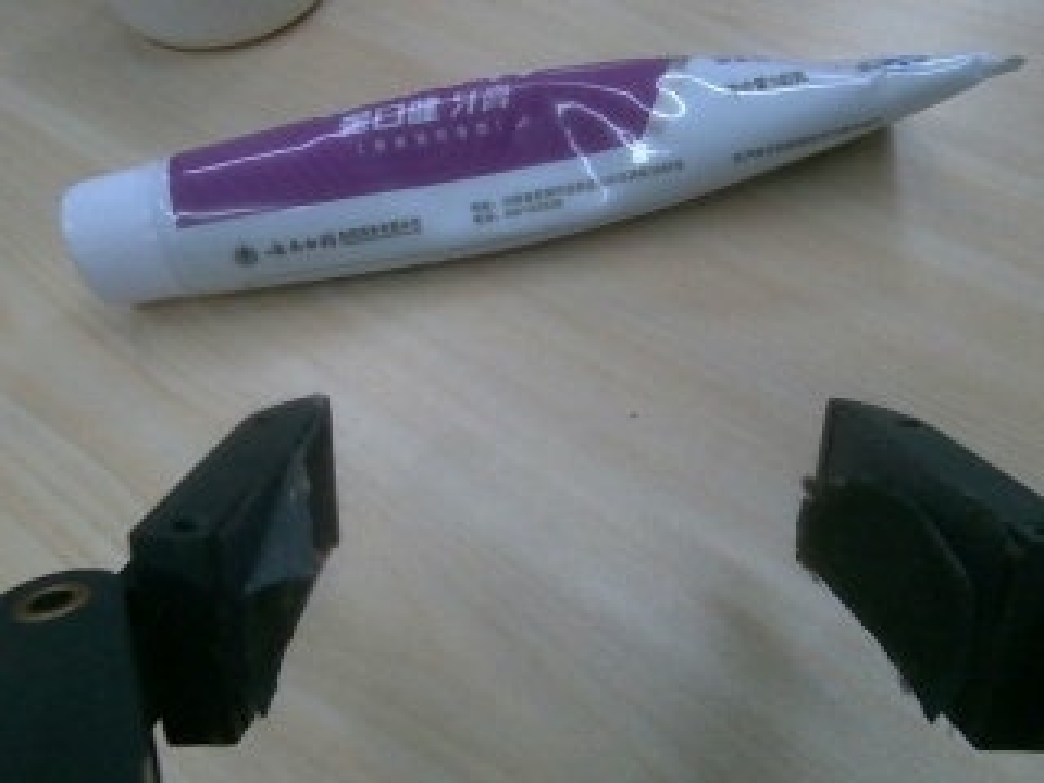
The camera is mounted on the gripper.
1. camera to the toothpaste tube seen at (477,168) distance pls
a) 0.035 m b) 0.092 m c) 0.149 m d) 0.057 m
c
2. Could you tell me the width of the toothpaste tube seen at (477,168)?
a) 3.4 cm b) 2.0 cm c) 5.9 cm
a
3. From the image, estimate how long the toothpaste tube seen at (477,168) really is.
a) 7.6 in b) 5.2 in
a
